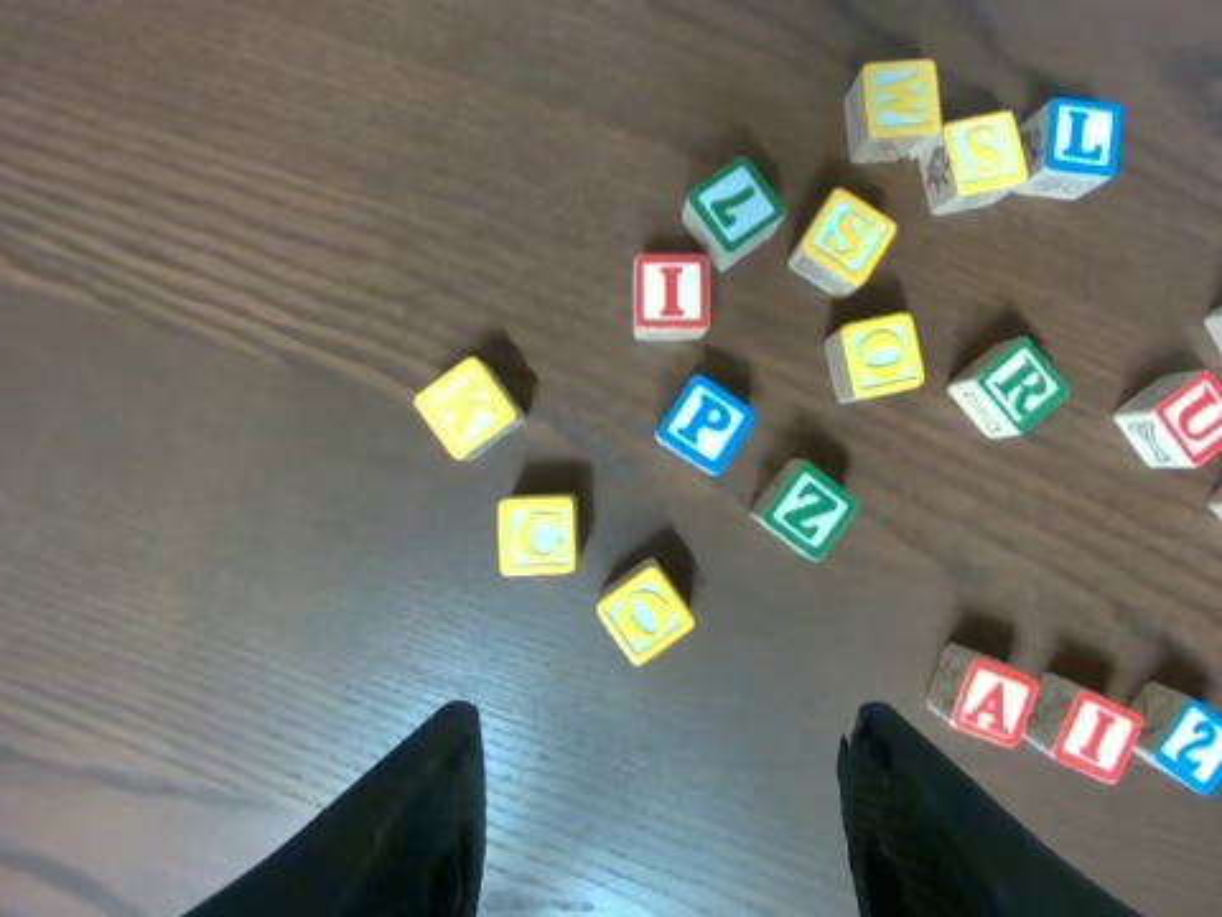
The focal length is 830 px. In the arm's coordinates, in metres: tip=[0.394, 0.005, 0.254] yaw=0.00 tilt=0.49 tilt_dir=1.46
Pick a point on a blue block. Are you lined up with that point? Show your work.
Blue block: at (706, 429)
Spot straight below the gripper: (618, 559)
Gap right in the picture ≈ 0.033 m
Gap up in the picture ≈ 0.054 m
Picture right, in the arm's axes = (cos(yaw), sin(yaw)) = (cos(0.00), sin(0.00)) = (1.000, 0.000)
Picture up, in the arm's axes = (-sin(yaw), cos(yaw)) = (0.000, 1.000)
Move = gap right × picture right + gap up × picture up = 0.033 × (1.000, 0.000) + 0.054 × (0.000, 1.000) = (0.033, 0.054) m
Target = tip + move = (0.394, 0.005) + (0.033, 0.054) = (0.427, 0.059) m
Distance to move = √(0.033² + 0.054²) = 0.063 m
Lined up (within 0.02 m)? 0.063 ≥ 0.02, so no
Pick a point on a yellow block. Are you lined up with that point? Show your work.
Yellow block: at (642, 610)
Spot straight below the gripper: (618, 559)
Gap right in the picture ≈ 0.009 m
Gap up in the picture ≈ -0.017 m
Picture right, in the arm's axes = (cos(yaw), sin(yaw)) = (cos(0.00), sin(0.00)) = (1.000, 0.000)
Picture up, in the arm's axes = (-sin(yaw), cos(yaw)) = (0.000, 1.000)
Move = gap right × picture right + gap up × picture up = 0.009 × (1.000, 0.000) + (-0.017) × (0.000, 1.000) = (0.009, -0.017) m
Target = tip + move = (0.394, 0.005) + (0.009, -0.017) = (0.403, -0.012) m
Distance to move = √(0.009² + (-0.017)²) = 0.019 m
Lined up (within 0.02 m)? 0.019 < 0.02, so yes
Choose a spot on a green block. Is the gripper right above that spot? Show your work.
Green block: at (808, 508)
Spot straight below the gripper: (618, 559)
Gap right in the picture ≈ 0.074 m
Gap up in the picture ≈ 0.024 m
Picture right, in the arm's axes = (cos(yaw), sin(yaw)) = (cos(0.00), sin(0.00)) = (1.000, 0.000)
Picture up, in the arm's axes = (-sin(yaw), cos(yaw)) = (0.000, 1.000)
Move = gap right × picture right + gap up × picture up = 0.074 × (1.000, 0.000) + 0.024 × (0.000, 1.000) = (0.074, 0.024) m
Target = tip + move = (0.394, 0.005) + (0.074, 0.024) = (0.468, 0.029) m
Distance to move = √(0.074² + 0.024²) = 0.078 m
Lined up (within 0.02 m)? 0.078 ≥ 0.02, so no
